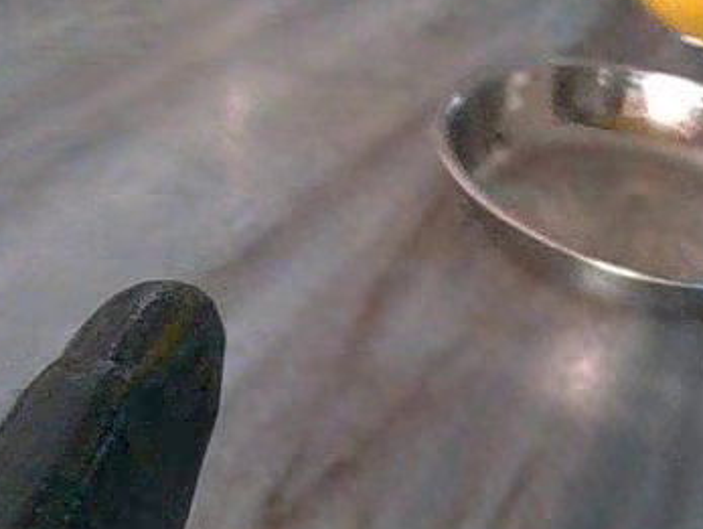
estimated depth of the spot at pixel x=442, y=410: 22.8 cm.
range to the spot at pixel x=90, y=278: 26.4 cm.
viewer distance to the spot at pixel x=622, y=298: 27.2 cm.
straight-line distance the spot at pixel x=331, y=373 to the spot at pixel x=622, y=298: 10.6 cm.
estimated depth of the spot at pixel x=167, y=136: 33.8 cm.
